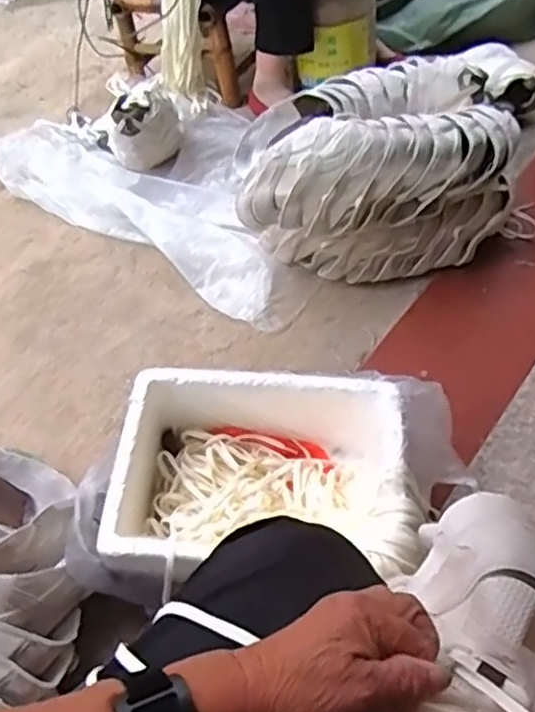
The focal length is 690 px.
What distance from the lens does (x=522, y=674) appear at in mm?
407

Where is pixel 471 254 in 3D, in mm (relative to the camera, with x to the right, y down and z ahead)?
(349, -174, 1182)

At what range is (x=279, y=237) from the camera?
4.031 ft

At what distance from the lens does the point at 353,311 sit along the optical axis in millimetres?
1176

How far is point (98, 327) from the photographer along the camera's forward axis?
1234 mm

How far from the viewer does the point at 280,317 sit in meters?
1.180

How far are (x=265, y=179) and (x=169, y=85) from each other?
67.1 cm

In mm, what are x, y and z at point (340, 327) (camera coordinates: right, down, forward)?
(122, -48, 1155)

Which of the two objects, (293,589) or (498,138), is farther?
(498,138)

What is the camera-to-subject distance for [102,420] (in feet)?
3.639

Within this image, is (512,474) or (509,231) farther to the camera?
(509,231)

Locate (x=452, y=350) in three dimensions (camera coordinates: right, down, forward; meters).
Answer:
(0.294, -0.009, 1.098)

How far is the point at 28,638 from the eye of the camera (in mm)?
743

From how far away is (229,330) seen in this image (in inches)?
46.98

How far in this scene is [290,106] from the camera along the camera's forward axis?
47.50 inches

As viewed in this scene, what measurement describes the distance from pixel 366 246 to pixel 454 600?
807mm

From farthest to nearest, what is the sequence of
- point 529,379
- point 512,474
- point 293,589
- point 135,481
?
point 529,379
point 512,474
point 135,481
point 293,589

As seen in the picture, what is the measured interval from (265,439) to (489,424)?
33.7 centimetres

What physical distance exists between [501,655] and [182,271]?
936mm

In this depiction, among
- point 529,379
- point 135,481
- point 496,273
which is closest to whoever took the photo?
point 135,481

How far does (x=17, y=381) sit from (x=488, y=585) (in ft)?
3.056

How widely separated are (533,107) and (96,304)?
3.170ft

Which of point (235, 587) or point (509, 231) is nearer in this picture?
point (235, 587)
